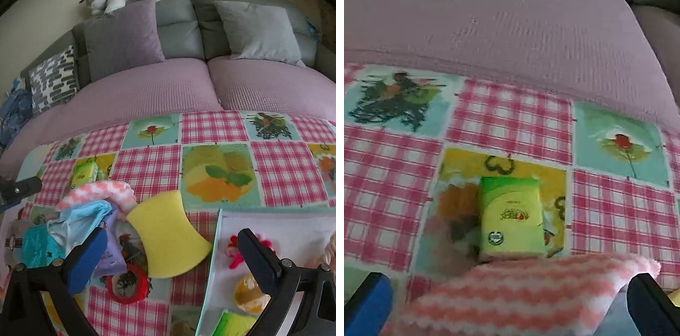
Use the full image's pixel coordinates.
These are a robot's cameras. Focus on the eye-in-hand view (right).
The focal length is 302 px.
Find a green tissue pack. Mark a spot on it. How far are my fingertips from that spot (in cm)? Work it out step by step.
Where the fingertips would meet: pixel (507, 270), depth ≈ 13.1 cm
Green tissue pack: pixel (509, 218), depth ≈ 22.1 cm
Ahead = object depth − fingertip depth = 22.1 − 13.1 = 9.0 cm
Right of the fingertips ≈ 0.2 cm
Down from the fingertips ≈ -1.5 cm
Total distance = √(ahead² + right² + down²) = √(9.0² + 0.2² + (-1.5)²) = 9.1 cm
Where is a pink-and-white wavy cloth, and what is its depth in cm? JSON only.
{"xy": [524, 292], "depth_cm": 16.7}
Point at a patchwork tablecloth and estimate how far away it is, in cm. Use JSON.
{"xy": [372, 169], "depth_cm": 24.3}
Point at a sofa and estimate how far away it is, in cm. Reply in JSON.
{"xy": [460, 17], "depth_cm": 39.4}
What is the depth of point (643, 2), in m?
0.69
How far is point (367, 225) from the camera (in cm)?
21.8
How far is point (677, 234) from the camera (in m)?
0.27
